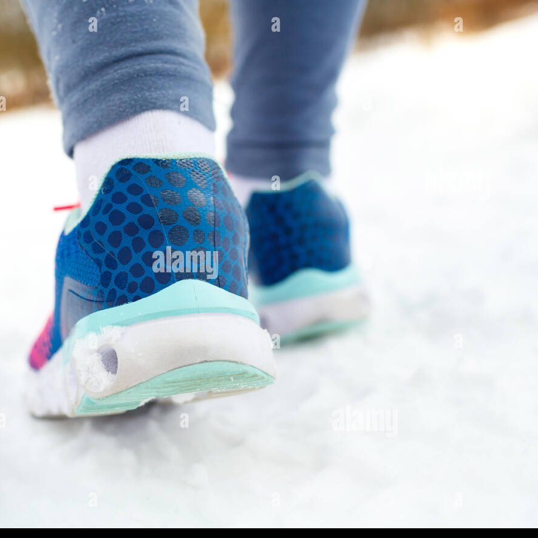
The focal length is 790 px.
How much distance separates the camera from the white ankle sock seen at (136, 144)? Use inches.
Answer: ~12.6 inches
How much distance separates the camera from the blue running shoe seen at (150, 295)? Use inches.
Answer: ~11.9 inches
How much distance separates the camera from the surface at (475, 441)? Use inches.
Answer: ~13.7 inches
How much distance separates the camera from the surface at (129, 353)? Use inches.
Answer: ~11.4 inches
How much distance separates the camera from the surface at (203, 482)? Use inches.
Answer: ~13.2 inches
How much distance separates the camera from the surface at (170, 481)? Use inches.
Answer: ~13.3 inches
